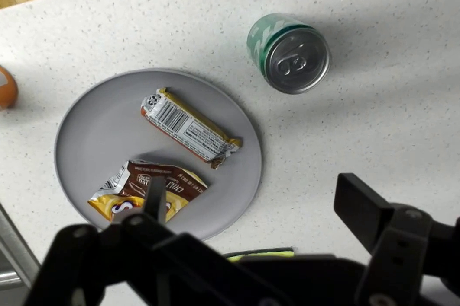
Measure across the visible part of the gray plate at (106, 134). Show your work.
Physical size: about 26.0 cm
Opposite edges: (55, 140), (261, 162)
Size in pixels = sqrt((261 - 55)^2 + (162 - 140)^2) = 207 px
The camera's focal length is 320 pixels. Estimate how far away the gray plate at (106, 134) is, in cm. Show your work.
Distance = focal length * physical size / size in pixels = 320 * 26.0 / 207 = 40.2 cm
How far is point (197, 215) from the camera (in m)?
0.459
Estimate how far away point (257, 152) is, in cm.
40.4
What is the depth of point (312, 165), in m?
0.425
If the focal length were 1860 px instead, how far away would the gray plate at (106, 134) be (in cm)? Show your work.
Distance = focal length * physical size / size in pixels = 1860 * 26.0 / 207 = 233.6 cm
